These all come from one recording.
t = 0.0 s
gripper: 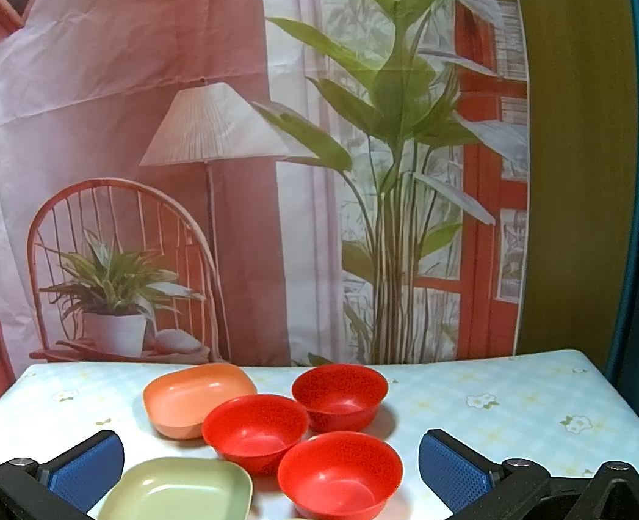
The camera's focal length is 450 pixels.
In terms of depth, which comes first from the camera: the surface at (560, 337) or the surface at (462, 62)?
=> Going with the surface at (462, 62).
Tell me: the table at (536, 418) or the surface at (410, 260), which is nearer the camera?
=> Pretty sure it's the table at (536, 418).
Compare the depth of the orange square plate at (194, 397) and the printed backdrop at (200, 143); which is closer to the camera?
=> The orange square plate is nearer the lens.
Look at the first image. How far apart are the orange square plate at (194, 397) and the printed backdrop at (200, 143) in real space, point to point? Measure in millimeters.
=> Roughly 390 millimeters.
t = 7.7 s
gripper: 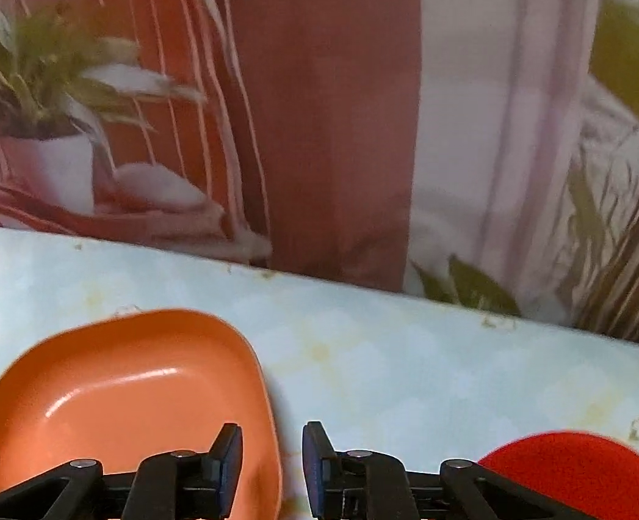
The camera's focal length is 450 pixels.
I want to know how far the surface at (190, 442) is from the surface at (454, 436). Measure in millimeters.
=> Around 124 millimeters.
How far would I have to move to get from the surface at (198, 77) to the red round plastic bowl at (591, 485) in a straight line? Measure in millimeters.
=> Somewhere around 313 millimeters.
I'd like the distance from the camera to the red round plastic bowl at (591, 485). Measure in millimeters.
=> 136 millimeters or so.
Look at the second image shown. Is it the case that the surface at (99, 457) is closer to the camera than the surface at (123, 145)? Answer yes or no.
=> Yes.
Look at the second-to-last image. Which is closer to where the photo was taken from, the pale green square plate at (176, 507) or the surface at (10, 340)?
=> The nearer one is the pale green square plate at (176, 507).
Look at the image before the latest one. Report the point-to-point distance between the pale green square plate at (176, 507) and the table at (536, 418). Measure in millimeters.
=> 452 millimeters
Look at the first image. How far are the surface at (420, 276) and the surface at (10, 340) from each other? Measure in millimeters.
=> Close to 872 millimeters.
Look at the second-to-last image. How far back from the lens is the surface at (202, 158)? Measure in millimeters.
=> Roughly 699 millimeters from the viewpoint.
